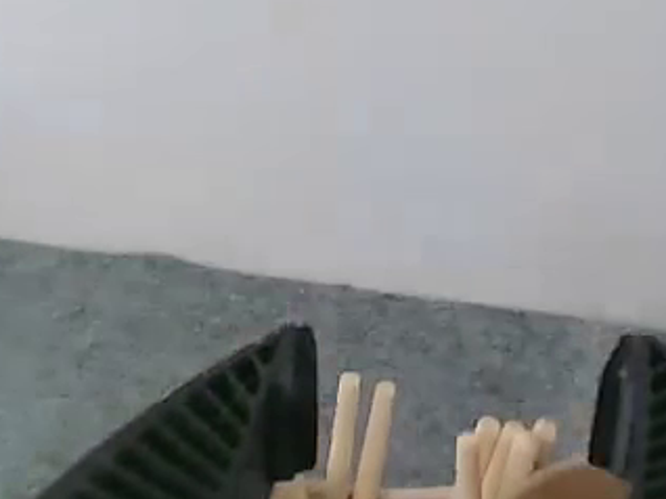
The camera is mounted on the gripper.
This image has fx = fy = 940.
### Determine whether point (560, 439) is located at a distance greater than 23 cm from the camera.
Yes

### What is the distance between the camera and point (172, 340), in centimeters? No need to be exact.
48 cm

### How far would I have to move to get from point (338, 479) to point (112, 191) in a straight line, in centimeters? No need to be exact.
31 cm

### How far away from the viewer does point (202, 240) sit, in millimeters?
515 mm

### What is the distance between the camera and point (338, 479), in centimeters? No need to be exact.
24 cm

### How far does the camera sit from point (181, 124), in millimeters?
457 mm

